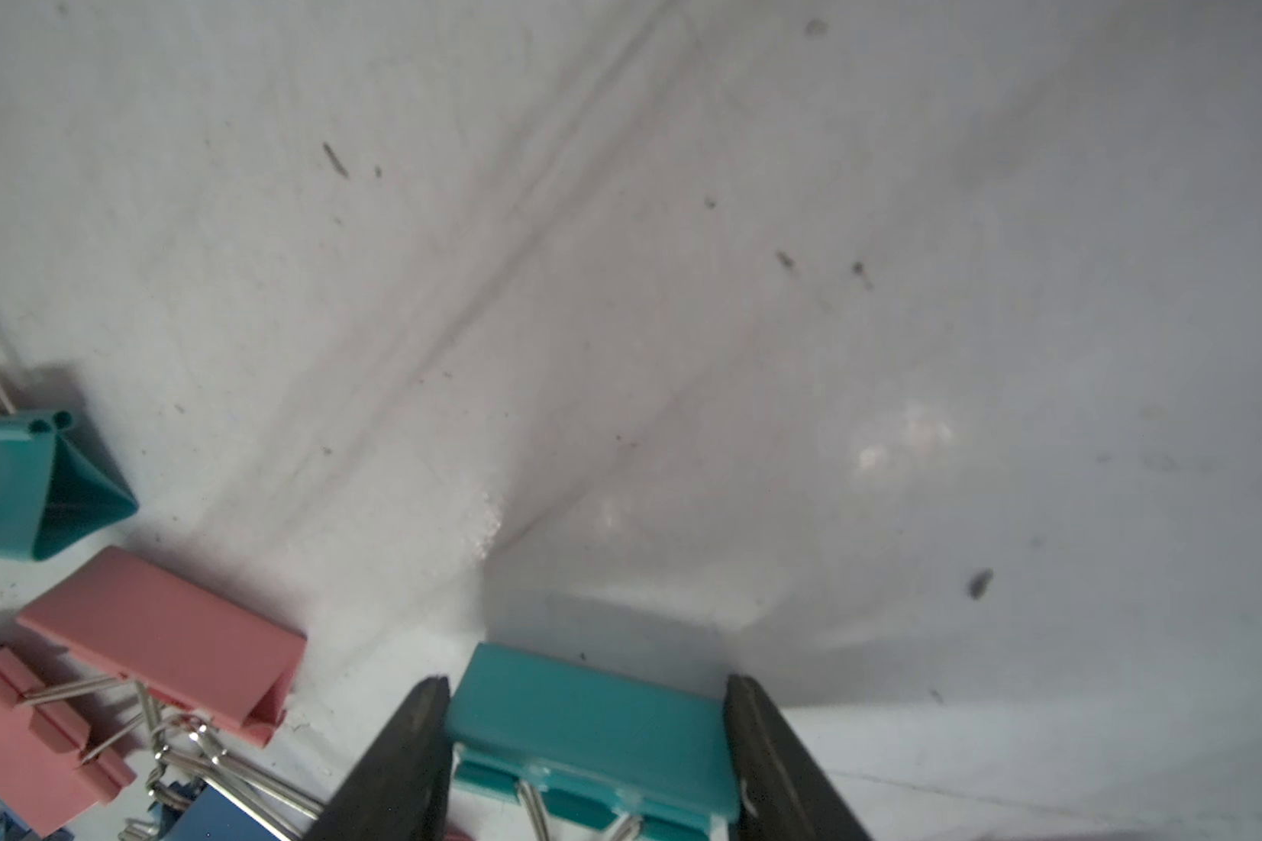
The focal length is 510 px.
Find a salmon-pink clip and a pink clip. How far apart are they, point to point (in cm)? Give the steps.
Salmon-pink clip: pixel (135, 619), depth ≈ 10.5 cm
Pink clip: pixel (18, 746), depth ≈ 13.9 cm
Gap in the image plane ≈ 7.6 cm
Depth gap = 13.9 − 10.5 = 3.4 cm
Distance = √(gap in the image plane² + depth gap²) = √(7.6² + 3.4²) = 8.3 cm
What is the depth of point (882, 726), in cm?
8.6
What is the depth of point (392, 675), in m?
0.11
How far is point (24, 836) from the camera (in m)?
0.19
